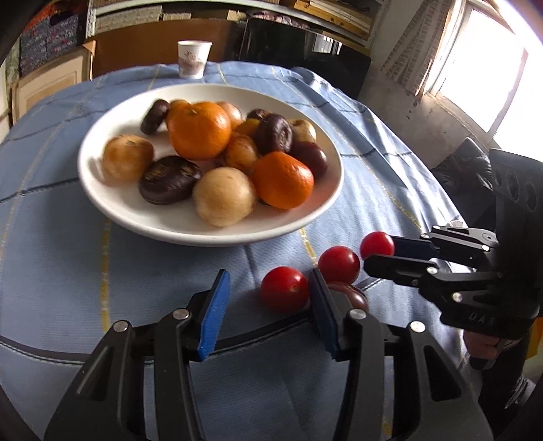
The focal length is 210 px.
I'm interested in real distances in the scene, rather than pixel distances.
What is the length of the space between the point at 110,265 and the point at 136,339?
81mm

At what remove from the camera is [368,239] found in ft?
0.457

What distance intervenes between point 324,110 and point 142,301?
42.6 cm

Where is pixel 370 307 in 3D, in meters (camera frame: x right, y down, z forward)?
(0.083, 0.068, 0.145)

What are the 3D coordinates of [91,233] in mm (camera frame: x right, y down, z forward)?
(-139, 8, 120)

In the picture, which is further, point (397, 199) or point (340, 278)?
point (397, 199)

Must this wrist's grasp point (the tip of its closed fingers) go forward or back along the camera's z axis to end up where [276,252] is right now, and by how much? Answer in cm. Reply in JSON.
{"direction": "forward", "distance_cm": 2.5}

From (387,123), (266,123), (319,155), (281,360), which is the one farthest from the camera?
(387,123)

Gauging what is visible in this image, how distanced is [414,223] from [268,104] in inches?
9.80

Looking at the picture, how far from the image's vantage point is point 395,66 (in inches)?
37.33

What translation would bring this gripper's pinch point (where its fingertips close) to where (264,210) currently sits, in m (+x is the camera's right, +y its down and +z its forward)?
(-0.003, -0.045, 0.026)

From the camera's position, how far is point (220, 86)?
0.245m

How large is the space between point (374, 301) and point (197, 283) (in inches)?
5.50

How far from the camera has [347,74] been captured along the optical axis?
45.25 inches

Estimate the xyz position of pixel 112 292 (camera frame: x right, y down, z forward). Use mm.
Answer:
(-103, 46, 104)

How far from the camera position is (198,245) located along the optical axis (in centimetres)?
10.5

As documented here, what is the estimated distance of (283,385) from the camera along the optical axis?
0.325 feet

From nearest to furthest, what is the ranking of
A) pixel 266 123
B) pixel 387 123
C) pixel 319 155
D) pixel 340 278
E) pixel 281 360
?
pixel 281 360 < pixel 340 278 < pixel 266 123 < pixel 319 155 < pixel 387 123

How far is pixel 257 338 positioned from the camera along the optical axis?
116 mm

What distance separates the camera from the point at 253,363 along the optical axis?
0.105 meters

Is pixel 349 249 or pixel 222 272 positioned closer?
pixel 222 272

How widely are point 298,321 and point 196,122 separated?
149 mm

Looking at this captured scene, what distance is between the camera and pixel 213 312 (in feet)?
0.272

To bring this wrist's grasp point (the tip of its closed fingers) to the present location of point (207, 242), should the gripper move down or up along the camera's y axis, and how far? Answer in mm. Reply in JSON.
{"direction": "up", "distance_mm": 25}

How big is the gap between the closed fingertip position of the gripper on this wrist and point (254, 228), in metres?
0.034

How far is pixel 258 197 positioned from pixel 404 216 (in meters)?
0.197

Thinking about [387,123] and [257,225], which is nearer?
[257,225]
